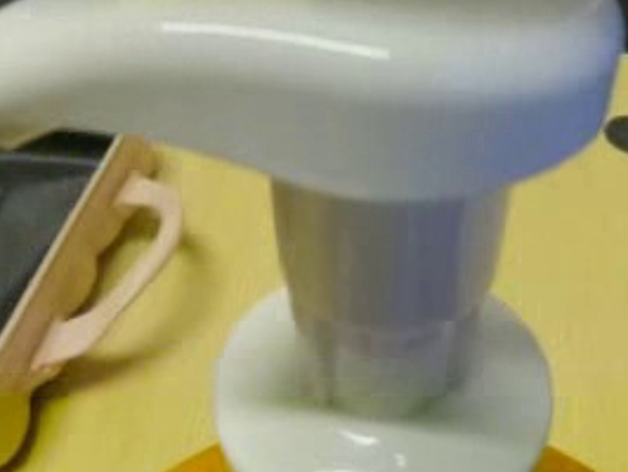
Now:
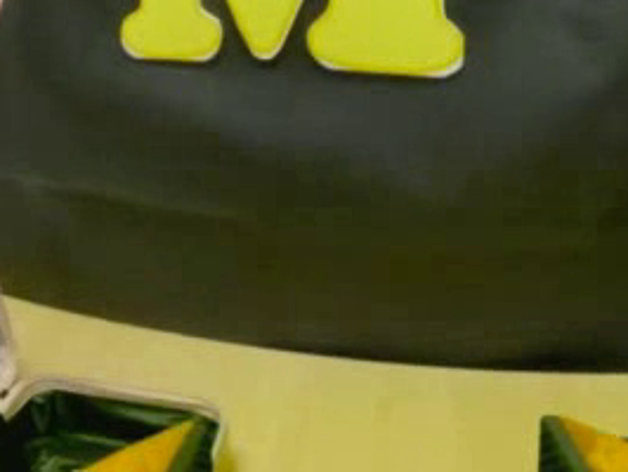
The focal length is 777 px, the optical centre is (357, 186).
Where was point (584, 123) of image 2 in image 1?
out of view
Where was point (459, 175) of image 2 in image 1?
out of view
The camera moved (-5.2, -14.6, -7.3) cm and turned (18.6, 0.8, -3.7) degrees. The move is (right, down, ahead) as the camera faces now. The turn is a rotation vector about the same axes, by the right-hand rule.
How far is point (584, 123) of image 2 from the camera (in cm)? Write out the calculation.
Match in image 1: out of view, so can't triangulate
Estimated depth ≈ 71.0 cm
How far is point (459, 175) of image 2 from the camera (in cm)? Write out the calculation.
Match in image 1: out of view, so can't triangulate
Estimated depth ≈ 74.6 cm
